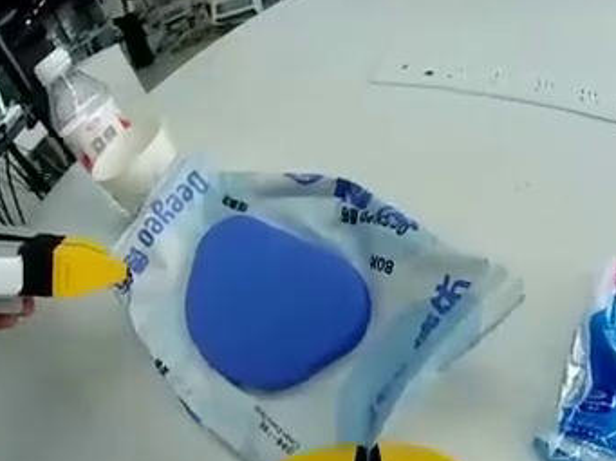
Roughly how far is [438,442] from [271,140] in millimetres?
279

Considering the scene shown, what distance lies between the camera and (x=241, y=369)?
15.4 cm

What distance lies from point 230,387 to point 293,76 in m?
0.368

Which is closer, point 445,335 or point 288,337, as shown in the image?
point 445,335

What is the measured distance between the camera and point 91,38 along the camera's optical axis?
4.375 metres

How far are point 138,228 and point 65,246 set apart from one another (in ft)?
0.153

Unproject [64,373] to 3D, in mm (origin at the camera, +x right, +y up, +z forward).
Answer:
(-198, -105, 244)

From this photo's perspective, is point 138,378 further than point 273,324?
Yes

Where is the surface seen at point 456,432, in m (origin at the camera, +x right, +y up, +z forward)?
(0.062, -0.086, 0.138)

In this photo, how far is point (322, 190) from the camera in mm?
183

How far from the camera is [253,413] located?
143mm

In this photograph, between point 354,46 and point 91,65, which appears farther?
point 91,65

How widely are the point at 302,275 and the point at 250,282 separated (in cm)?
2.9

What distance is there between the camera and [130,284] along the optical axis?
207mm

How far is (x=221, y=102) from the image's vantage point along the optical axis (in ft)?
1.477

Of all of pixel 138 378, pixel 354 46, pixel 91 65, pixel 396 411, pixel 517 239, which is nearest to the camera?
pixel 396 411

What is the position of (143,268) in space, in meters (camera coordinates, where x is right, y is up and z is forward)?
(-0.097, -0.020, 0.210)

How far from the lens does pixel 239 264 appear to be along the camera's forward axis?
0.185 m

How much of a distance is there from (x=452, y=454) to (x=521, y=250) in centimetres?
11.5

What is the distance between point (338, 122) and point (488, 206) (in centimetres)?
16.0

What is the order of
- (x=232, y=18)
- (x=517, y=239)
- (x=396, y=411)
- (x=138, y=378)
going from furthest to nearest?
(x=232, y=18), (x=138, y=378), (x=517, y=239), (x=396, y=411)

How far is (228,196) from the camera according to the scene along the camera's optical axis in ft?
0.706

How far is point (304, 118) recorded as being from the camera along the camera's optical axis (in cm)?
34.8
